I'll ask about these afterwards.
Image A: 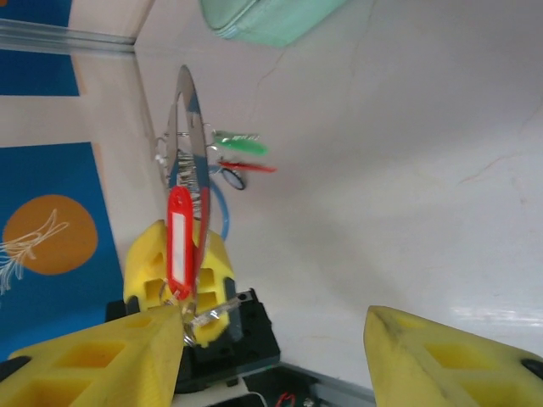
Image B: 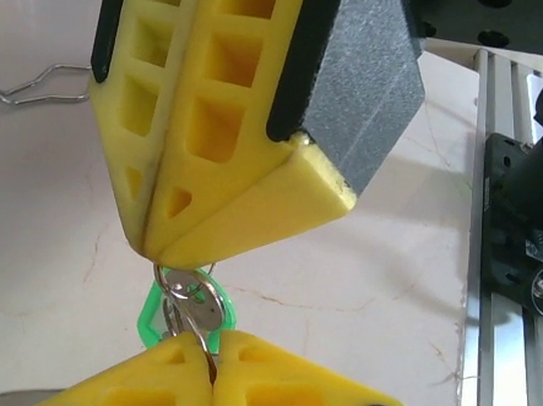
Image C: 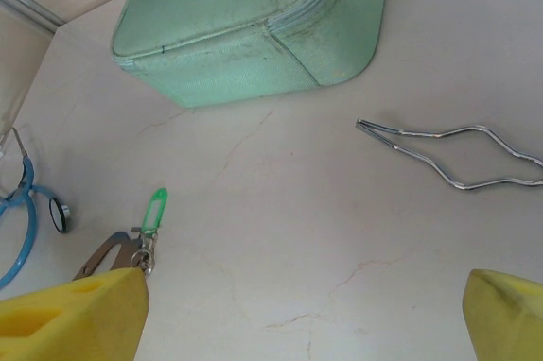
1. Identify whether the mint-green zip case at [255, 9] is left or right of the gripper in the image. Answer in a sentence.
To bring the tool in line with the mint-green zip case at [255, 9], nudge it left.
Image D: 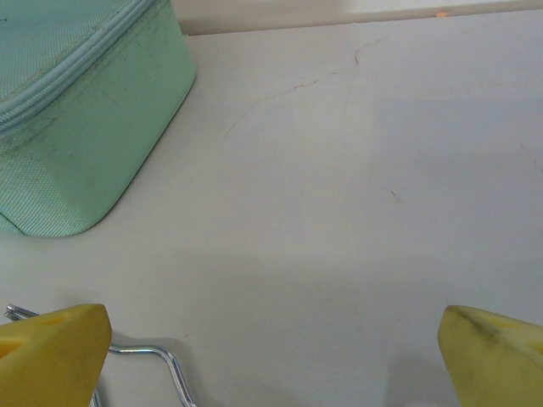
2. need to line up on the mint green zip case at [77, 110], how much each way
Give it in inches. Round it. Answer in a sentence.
Getting the TCP in line with the mint green zip case at [77, 110] takes 4 inches left and 1 inch up.
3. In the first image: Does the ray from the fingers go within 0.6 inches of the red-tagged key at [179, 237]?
nope
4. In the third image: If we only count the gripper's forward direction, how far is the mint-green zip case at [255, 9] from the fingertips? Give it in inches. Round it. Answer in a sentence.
For the fingertips to be even with the mint-green zip case at [255, 9], the arm must advance 9 inches.
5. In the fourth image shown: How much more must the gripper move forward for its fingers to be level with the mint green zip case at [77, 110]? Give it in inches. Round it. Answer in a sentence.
The axial distance from the jaws to the mint green zip case at [77, 110] is 5 inches.
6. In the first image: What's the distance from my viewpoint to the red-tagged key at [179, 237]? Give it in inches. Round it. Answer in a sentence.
The depth of the red-tagged key at [179, 237] is 6 inches.
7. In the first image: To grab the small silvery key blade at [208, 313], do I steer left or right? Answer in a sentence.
Measured against the claw, the small silvery key blade at [208, 313] lies left.
